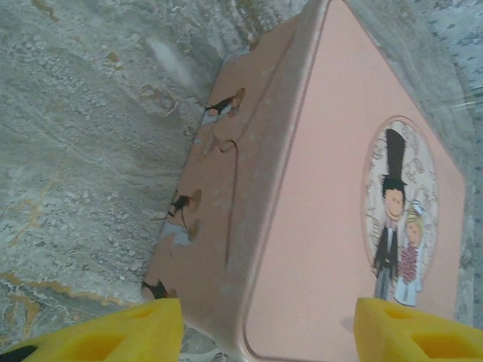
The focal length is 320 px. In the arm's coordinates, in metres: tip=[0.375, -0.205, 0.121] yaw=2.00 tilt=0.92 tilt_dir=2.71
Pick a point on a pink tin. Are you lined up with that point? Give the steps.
Pink tin: at (324, 203)
Spot straight below the gripper: (127, 275)
Offset right in the picture ~ 0.054 m
Offset up in the picture ~ 0.036 m
Picture right, in the arm's axes = (cos(yaw), sin(yaw)) = (cos(2.00), sin(2.00)) = (-0.416, 0.909)
Picture up, in the arm's axes = (-sin(yaw), cos(yaw)) = (-0.909, -0.416)
Move = offset right * picture right + offset up * picture up = 0.054 * (-0.416, 0.909) + 0.036 * (-0.909, -0.416) = (-0.055, 0.034) m
Target = tip + move = (0.375, -0.205) + (-0.055, 0.034) = (0.320, -0.171) m
Length of the move = sqrt((-0.055)**2 + 0.034**2) = 0.065 m
Lined up (within 0.02 m)? 0.065 >= 0.02, so no
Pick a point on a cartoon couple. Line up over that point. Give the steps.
Cartoon couple: at (414, 233)
Spot straight below the gripper: (127, 275)
Offset right in the picture ~ 0.157 m
Offset up in the picture ~ 0.021 m
Picture right, in the arm's axes = (cos(yaw), sin(yaw)) = (cos(2.00), sin(2.00)) = (-0.416, 0.909)
Picture up, in the arm's axes = (-sin(yaw), cos(yaw)) = (-0.909, -0.416)
Move = offset right * picture right + offset up * picture up = 0.157 * (-0.416, 0.909) + 0.021 * (-0.909, -0.416) = (-0.084, 0.134) m
Target = tip + move = (0.375, -0.205) + (-0.084, 0.134) = (0.291, -0.071) m
Length of the move = sqrt((-0.084)**2 + 0.134**2) = 0.158 m
Lined up before moving (within 0.02 m)? 0.158 >= 0.02, so no
